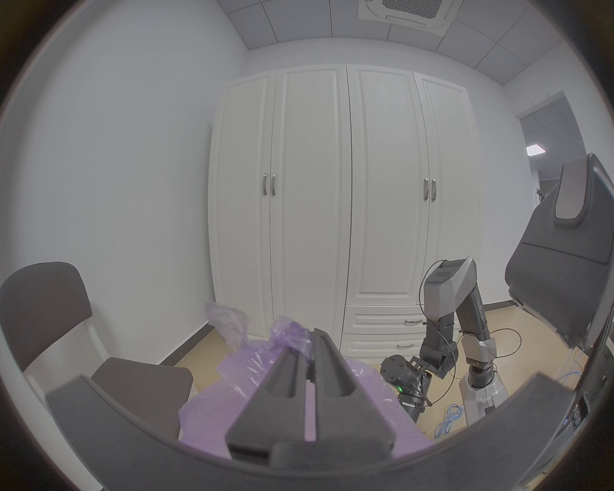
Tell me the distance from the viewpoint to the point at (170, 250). The camera is 81.2 cm from the point at (170, 250).
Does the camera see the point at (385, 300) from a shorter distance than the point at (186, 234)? yes
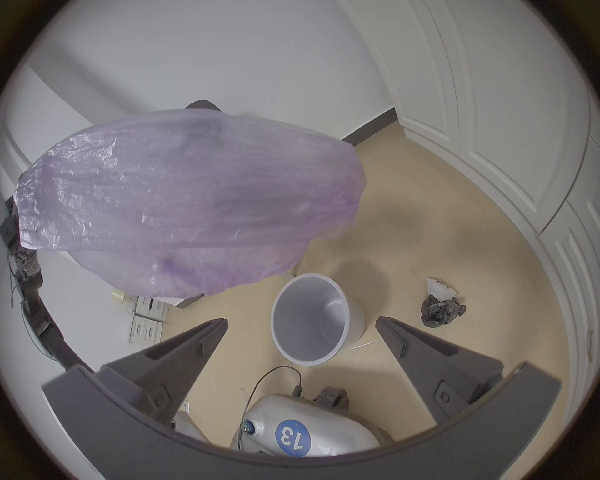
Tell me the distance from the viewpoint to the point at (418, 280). The camera is 43.8 cm from the point at (418, 280).
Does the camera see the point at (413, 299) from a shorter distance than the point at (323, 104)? yes
